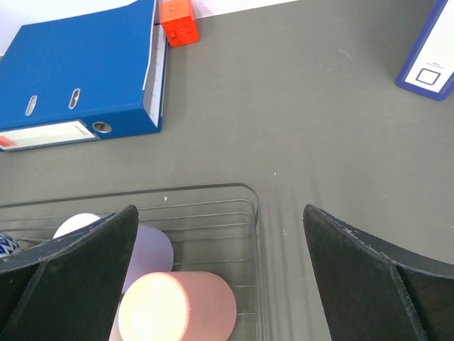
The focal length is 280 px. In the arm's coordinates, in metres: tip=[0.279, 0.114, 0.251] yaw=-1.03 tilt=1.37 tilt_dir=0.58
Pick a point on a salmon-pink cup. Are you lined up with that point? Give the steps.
Salmon-pink cup: at (181, 305)
Going straight down, the gripper lands at: (260, 273)
Gap right in the image ≈ -0.049 m
Gap up in the image ≈ -0.043 m
Image right, in the arm's axes = (cos(yaw), sin(yaw)) = (cos(-1.03), sin(-1.03)) = (0.515, -0.857)
Image up, in the arm's axes = (-sin(yaw), cos(yaw)) = (0.857, 0.515)
Move = gap right × image right + gap up × image up = -0.049 × (0.515, -0.857) + (-0.043) × (0.857, 0.515) = (-0.062, 0.020) m
Goal = tip + move = (0.279, 0.114) + (-0.062, 0.020) = (0.217, 0.134) m
Distance to move = √((-0.062)² + 0.020²) = 0.065 m
Lined up (within 0.02 m)? 0.065 ≥ 0.02, so no
